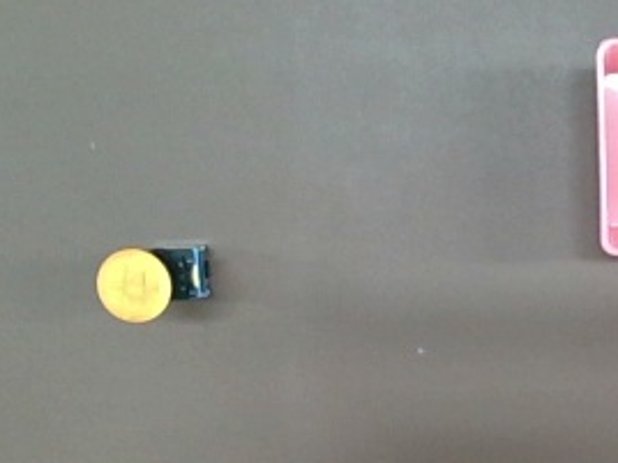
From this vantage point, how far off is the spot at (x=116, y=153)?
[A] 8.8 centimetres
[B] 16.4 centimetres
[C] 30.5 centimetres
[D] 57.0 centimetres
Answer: [D] 57.0 centimetres
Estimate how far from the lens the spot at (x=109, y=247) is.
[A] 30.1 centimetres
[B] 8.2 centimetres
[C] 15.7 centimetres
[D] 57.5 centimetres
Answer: [D] 57.5 centimetres
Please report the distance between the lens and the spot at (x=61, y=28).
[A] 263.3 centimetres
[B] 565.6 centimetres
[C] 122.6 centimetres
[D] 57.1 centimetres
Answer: [D] 57.1 centimetres
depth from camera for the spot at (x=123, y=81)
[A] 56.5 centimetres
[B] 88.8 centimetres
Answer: [A] 56.5 centimetres
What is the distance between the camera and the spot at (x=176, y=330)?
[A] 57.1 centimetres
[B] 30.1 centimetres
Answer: [A] 57.1 centimetres
